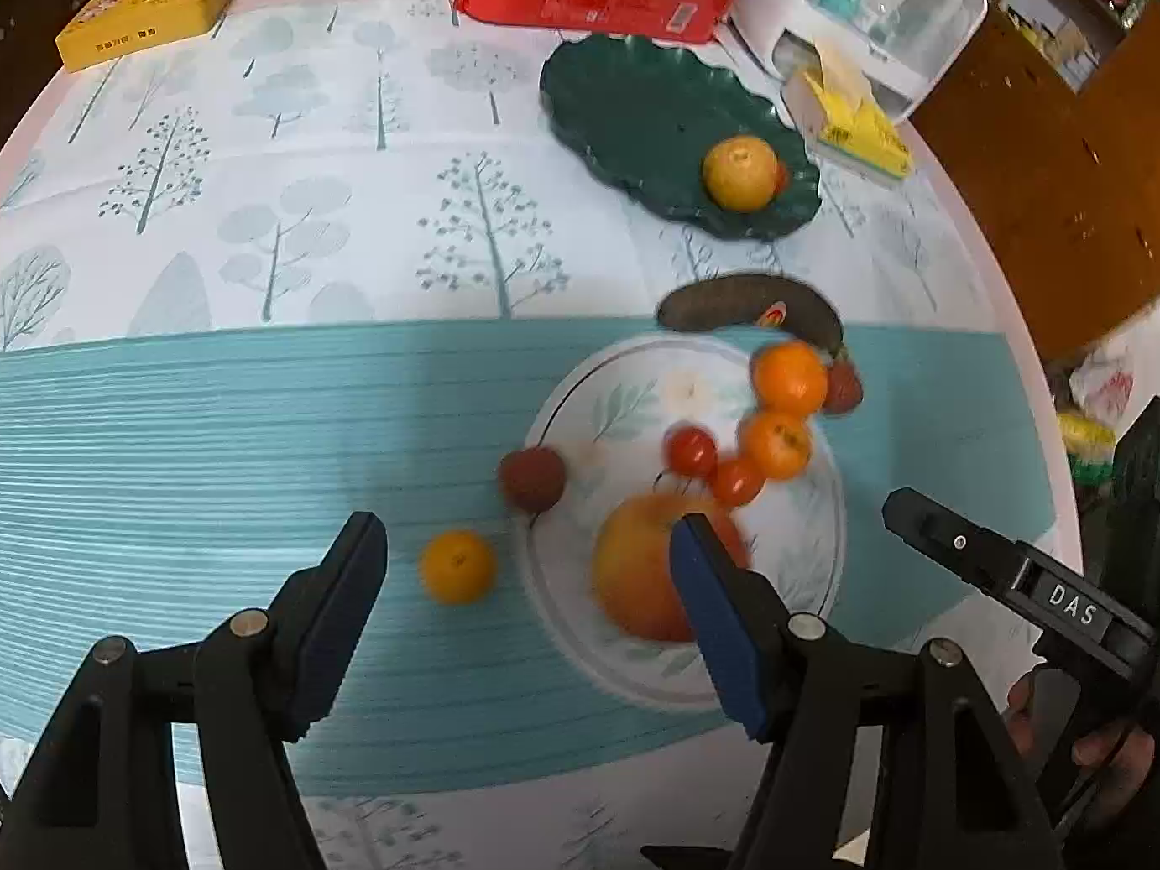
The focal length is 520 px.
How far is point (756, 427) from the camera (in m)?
0.251
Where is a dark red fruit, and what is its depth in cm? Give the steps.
Position in the image: (531, 479)
Edge pixels: (498, 481), (566, 481)
Size in pixels = 566 - 498 = 68 px
Physical size: about 2.9 cm
Distance from the camera = focal length * physical size / size in pixels = 520 * 2.9 / 68 = 22.2 cm
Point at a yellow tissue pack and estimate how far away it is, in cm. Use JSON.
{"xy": [857, 121], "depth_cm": 37.5}
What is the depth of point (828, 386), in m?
0.275
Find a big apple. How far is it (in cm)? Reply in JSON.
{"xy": [643, 578], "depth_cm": 18.4}
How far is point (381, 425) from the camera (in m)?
0.237
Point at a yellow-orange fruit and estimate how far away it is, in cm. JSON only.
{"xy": [741, 173], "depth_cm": 30.2}
